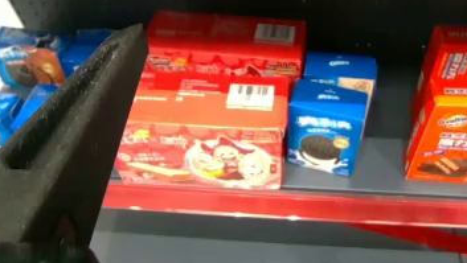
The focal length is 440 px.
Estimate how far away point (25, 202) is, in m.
0.073
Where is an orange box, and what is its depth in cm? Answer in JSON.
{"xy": [458, 136], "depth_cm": 52.8}
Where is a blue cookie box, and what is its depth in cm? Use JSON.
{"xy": [326, 105], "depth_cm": 53.5}
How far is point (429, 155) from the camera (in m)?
0.565
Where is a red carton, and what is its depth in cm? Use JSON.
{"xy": [203, 138], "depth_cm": 51.7}
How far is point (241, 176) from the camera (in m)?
0.577
